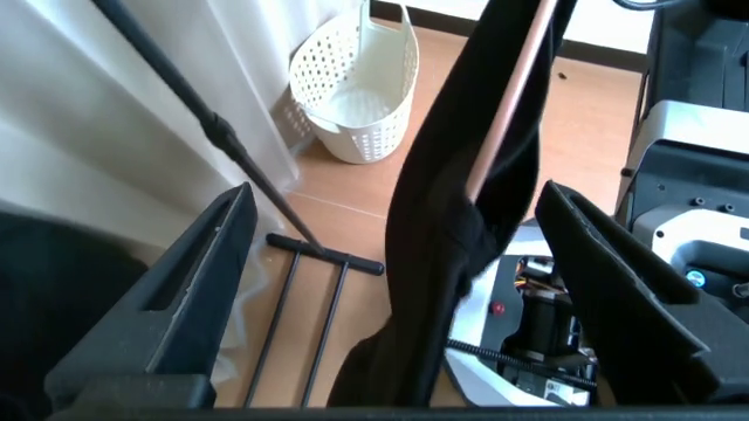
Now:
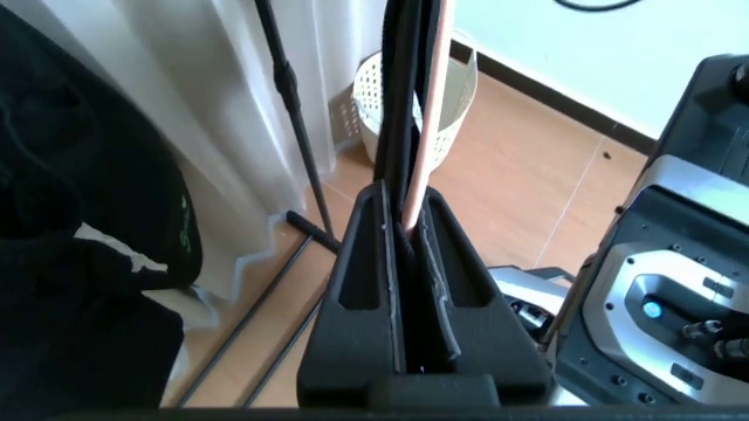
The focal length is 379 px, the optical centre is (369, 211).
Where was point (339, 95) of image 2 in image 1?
[280, 99]
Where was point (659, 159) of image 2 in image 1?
[656, 107]
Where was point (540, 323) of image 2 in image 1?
[549, 270]
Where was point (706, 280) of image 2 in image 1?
[742, 231]
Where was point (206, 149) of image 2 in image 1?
[158, 220]
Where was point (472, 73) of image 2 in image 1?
[408, 34]
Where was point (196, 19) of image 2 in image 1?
[89, 95]
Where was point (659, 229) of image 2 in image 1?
[675, 185]
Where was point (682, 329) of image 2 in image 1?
[732, 289]
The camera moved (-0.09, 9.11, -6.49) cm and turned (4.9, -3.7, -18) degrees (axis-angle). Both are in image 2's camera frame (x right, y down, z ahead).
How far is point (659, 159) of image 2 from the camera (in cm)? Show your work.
Match in image 1: (656, 107)
Lens distortion: small
Corrected for the turn = (656, 107) rotated by (-4.9, 3.7, 18) degrees = (707, 237)
Parallax in y = 237 - 159 = 78 px
Pixels from centre = 237 - 211 = 26 px
Depth = (focal length · move down - pixels from centre · move ahead) / parallax = (379 · 9.11 - 26 · (-6.49)) / 78 = (3452.69 - (-168.74)) / 78 = 3621.43 / 78 = 46.4 cm
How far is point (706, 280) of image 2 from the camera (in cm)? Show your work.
Match in image 1: (742, 231)
Lens distortion: small
Corrected for the turn = (742, 231) rotated by (-4.9, 3.7, 18) degrees = (770, 395)
Parallax in y = 395 - 280 = 115 px
Pixels from centre = 395 - 211 = 184 px
Depth = (focal length · move down - pixels from centre · move ahead) / parallax = (379 · 9.11 - 184 · (-6.49)) / 115 = (3452.69 - (-1194.16)) / 115 = 4646.85 / 115 = 40.4 cm
